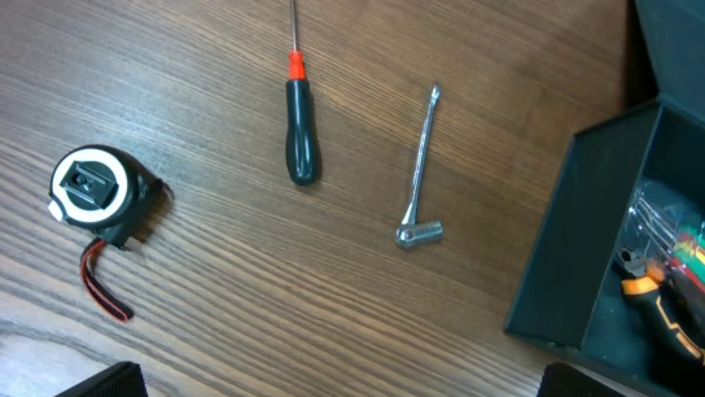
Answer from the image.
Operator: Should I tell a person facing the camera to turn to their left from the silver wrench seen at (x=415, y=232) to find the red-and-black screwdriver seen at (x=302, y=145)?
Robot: no
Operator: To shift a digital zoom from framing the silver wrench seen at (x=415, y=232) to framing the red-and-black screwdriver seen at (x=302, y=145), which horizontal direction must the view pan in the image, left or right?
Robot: left
